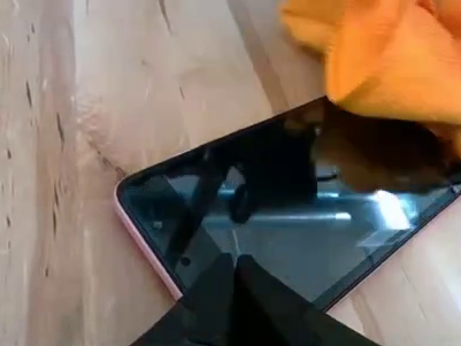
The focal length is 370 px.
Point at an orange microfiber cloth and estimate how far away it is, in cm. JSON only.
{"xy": [439, 62], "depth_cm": 13.1}
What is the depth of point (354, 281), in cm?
12.0
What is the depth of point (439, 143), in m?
0.154
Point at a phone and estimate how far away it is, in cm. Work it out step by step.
Position in the image: (241, 197)
Edges: (264, 120), (339, 298)
Span in pixels = √((339 − 264)² + (298 − 120)²) = 193 px
Physical span ≈ 6.9 cm
Depth = focal length × physical span ÷ span in pixels = 370 × 6.9 ÷ 193 = 13.2 cm
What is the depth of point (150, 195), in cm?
11.7
